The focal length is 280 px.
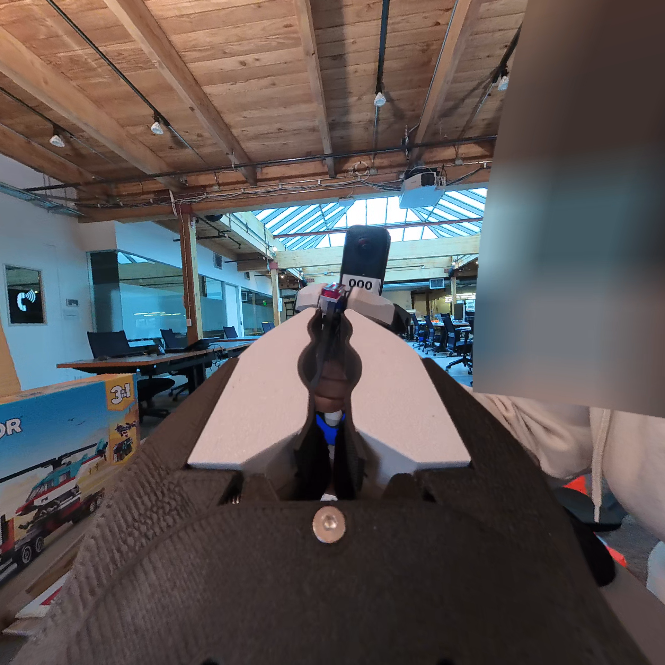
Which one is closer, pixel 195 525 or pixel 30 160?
pixel 195 525

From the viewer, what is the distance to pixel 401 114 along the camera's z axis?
339.4 centimetres

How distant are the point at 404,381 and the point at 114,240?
6008 mm

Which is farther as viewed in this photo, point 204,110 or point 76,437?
point 204,110

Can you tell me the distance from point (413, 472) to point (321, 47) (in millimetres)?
3590

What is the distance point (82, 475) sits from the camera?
307 mm

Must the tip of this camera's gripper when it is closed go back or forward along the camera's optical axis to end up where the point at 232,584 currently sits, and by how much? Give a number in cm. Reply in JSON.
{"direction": "back", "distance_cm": 10.1}

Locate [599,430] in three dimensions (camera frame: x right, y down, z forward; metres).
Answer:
(0.275, 0.101, 0.288)

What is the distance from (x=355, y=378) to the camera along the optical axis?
10.1 centimetres

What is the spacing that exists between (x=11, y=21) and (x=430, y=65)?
11.666 feet

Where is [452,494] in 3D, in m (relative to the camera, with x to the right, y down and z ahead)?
(0.025, 0.033, 0.057)

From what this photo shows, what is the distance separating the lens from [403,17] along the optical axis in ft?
7.610

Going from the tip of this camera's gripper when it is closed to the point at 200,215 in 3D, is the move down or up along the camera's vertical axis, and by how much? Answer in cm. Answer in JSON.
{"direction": "up", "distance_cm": 194.2}

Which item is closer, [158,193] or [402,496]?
[402,496]

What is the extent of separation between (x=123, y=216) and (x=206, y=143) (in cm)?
201.6

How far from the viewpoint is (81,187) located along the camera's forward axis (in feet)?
14.051

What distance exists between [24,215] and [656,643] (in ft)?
20.015

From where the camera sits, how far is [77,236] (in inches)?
180.68

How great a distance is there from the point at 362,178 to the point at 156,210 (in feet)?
10.919

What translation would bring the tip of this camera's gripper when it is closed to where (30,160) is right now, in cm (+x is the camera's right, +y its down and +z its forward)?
(-388.9, -220.8, 344.7)

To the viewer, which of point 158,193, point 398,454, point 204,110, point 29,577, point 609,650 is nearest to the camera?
point 609,650

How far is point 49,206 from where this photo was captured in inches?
162.25

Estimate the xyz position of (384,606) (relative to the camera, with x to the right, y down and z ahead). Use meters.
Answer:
(0.008, 0.040, 0.040)

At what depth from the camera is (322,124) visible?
312.2 centimetres

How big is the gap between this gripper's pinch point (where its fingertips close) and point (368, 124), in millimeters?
4298

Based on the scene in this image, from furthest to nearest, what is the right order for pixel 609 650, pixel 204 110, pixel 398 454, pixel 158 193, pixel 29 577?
pixel 158 193
pixel 204 110
pixel 29 577
pixel 398 454
pixel 609 650

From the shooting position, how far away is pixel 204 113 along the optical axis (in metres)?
2.958
